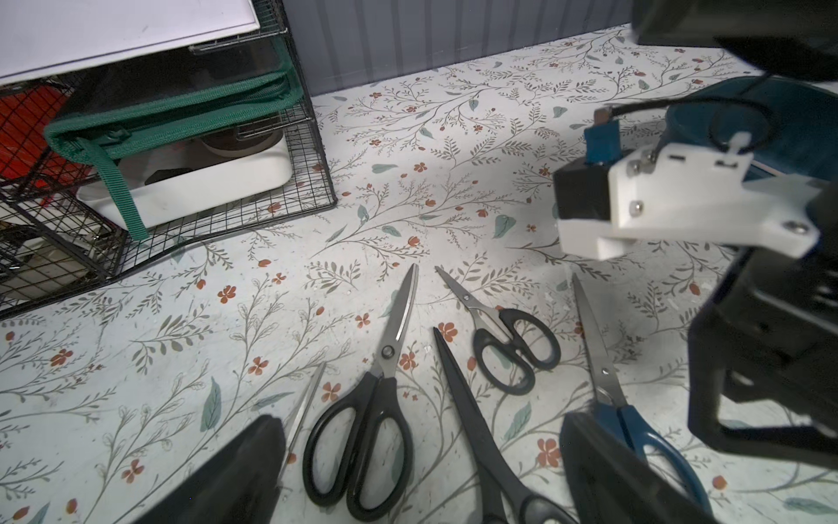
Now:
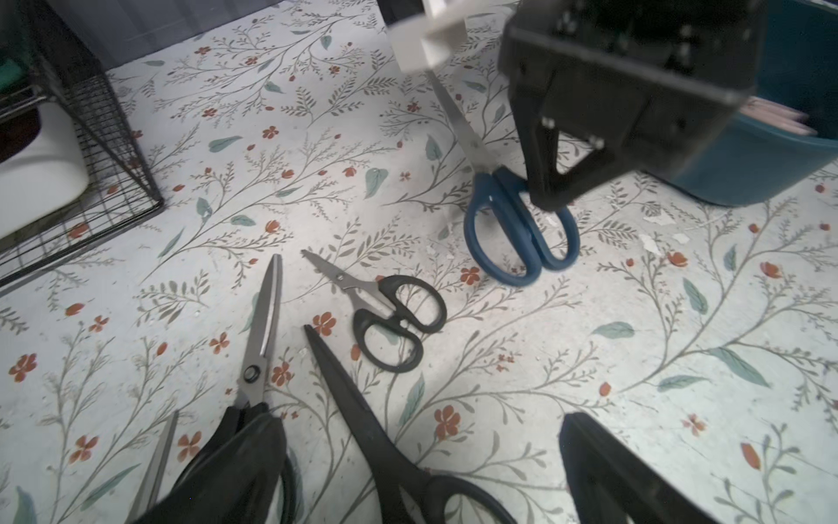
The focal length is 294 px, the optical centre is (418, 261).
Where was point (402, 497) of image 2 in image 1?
[502, 502]
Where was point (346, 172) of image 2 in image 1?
[479, 212]
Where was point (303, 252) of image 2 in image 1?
[436, 268]
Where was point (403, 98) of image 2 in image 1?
[536, 163]
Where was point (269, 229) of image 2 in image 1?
[410, 243]
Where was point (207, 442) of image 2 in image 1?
[347, 395]
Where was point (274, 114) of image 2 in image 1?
[425, 153]
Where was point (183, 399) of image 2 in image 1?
[330, 354]
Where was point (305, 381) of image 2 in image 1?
[426, 373]
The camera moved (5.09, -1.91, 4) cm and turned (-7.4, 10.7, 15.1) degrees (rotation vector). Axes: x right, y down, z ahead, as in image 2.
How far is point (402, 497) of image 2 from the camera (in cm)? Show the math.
Match in image 1: (502, 502)
Lens distortion: small, but non-square pixels can throw off triangulation
Depth by eye ≈ 14.6 cm
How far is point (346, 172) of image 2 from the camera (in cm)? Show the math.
Match in image 1: (479, 212)
Lens distortion: small
Corrected for the turn = (479, 212) rotated by (7.4, -10.7, -15.1) degrees = (405, 166)
Disparity in x = 405 − 346 = 59 px
Pixels from centre = 405 − 418 = -13 px
Depth = (focal length × move right − pixels from centre × move ahead) ÷ disparity = (294 × 5.09 − (-13) × 4) ÷ 59 = (1496.46 − (-52)) ÷ 59 = 1548.46 ÷ 59 = 26.2 cm
